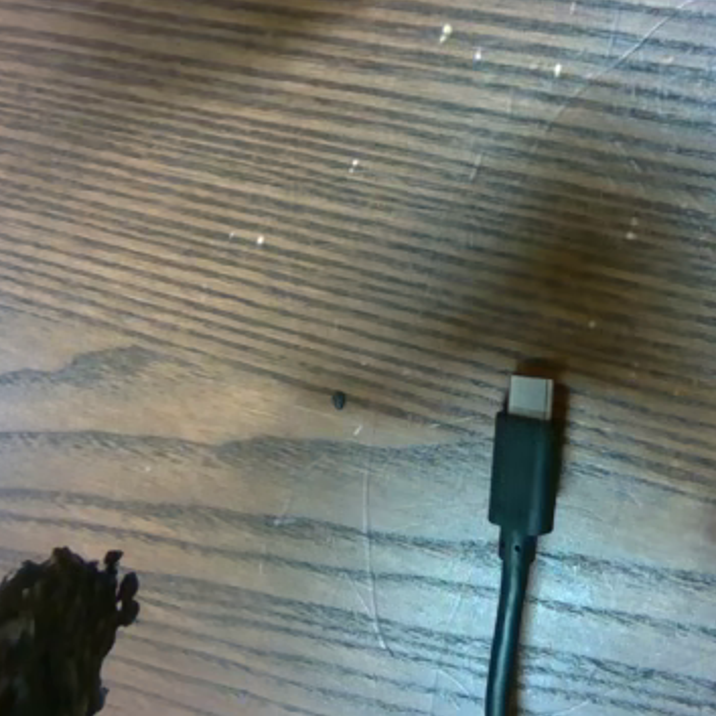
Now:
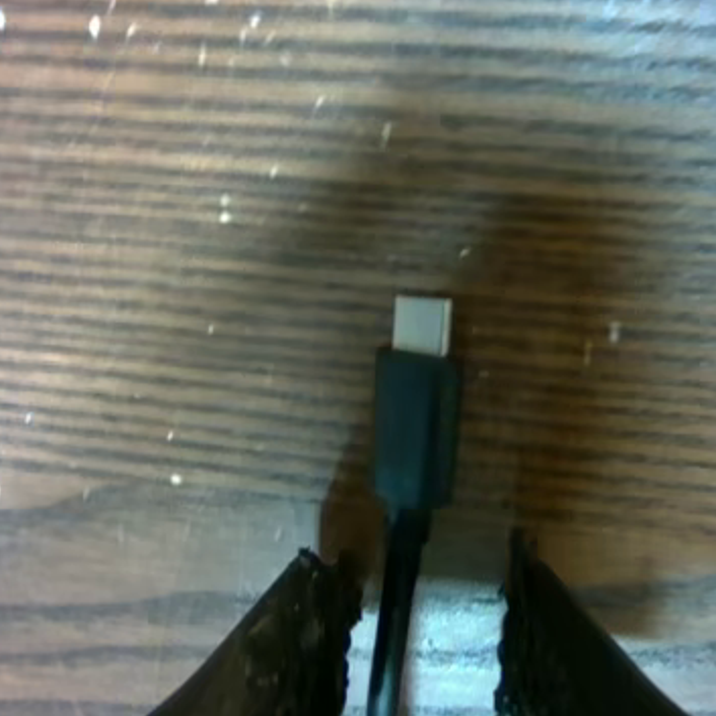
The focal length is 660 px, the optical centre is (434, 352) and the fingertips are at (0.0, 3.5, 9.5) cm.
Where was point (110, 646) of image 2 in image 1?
[416, 576]
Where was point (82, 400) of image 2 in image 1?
[458, 364]
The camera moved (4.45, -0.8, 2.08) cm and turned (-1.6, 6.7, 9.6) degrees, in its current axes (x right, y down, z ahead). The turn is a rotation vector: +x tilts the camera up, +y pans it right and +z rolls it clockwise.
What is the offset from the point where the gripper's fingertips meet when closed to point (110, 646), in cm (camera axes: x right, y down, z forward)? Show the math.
Same point in image 1: (416, 576)
Lens distortion: small
Without the rotation = (416, 576) rotated by (1.6, -6.7, -9.6) degrees = (375, 563)
Parallax in x = 375 - 110 = 265 px
Pixels from centre = 375 - 434 = -59 px
Depth = (focal length * move right - pixels from centre * move ahead) / parallax = (660 * 4.45 - (-59) * 2.08) / 265 = (2937 - (-122.72)) / 265 = 3059.72 / 265 = 11.5 cm
Right of the camera = (x - centre x) * depth / focal length = (110 - 434) * 11.5 / 660 = -5.6 cm
Down from the camera = (y - centre y) * depth / focal length = (646 - 352) * 11.5 / 660 = 5.1 cm
From the fingertips = (right, down, depth) - fingertips = (-5.6, 5.1, 11.5) - (0.0, 3.5, 9.5) = (-5.6, 1.6, 2.0) cm
Between the fingers? no
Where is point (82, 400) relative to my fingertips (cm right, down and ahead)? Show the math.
Same point in image 1: (458, 364)
Lens distortion: small
Without the rotation = (458, 364) rotated by (1.6, -6.7, -9.6) degrees = (381, 348)
Parallax in x = 381 - 82 = 299 px
Pixels from centre = 381 - 434 = -53 px
Depth = (focal length * move right - pixels from centre * move ahead) / parallax = (660 * 4.45 - (-53) * 2.08) / 299 = (2937 - (-110.24)) / 299 = 3047.24 / 299 = 10.2 cm
Right of the camera = (x - centre x) * depth / focal length = (82 - 434) * 10.2 / 660 = -5.4 cm
Down from the camera = (y - centre y) * depth / focal length = (400 - 352) * 10.2 / 660 = 0.7 cm
From the fingertips = (right, down, depth) - fingertips = (-5.4, 0.7, 10.2) - (0.0, 3.5, 9.5) = (-5.4, -2.8, 0.7) cm
Between the fingers? no
